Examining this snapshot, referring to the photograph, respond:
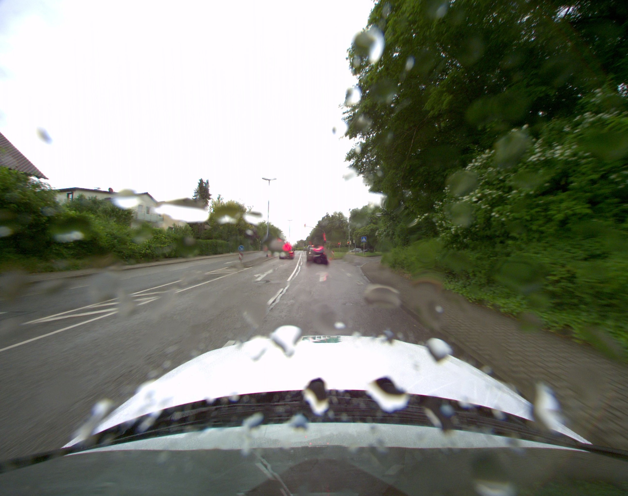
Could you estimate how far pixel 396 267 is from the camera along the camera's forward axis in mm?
13750

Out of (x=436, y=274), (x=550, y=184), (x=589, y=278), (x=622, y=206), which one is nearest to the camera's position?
(x=589, y=278)

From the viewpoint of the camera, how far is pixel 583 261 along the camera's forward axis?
3.90m

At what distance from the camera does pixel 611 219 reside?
4544 millimetres

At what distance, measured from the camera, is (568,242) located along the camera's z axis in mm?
4589

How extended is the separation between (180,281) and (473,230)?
37.1 feet

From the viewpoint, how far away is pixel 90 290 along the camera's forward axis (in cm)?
863

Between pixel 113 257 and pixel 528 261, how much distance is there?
22866 millimetres

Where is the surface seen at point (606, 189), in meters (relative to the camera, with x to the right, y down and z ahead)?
(5.43, -1.06, 4.43)

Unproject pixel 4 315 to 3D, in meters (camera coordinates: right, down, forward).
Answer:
(-7.26, 1.57, 5.43)

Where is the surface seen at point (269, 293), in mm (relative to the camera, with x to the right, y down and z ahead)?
(-1631, 1565, 7901)

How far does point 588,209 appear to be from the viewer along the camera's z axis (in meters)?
4.75

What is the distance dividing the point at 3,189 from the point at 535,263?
63.6 feet

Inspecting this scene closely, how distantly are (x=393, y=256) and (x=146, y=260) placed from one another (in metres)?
20.5

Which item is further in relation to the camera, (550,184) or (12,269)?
(12,269)

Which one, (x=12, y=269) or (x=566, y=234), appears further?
(x=12, y=269)

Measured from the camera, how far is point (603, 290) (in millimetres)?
3257

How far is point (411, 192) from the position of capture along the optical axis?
11.9m

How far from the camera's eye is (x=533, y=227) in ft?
16.1

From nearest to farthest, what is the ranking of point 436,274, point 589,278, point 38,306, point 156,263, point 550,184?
point 589,278 → point 550,184 → point 38,306 → point 436,274 → point 156,263

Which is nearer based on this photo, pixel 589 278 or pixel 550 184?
pixel 589 278

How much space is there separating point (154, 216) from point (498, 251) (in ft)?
148

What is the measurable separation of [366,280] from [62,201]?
673 inches
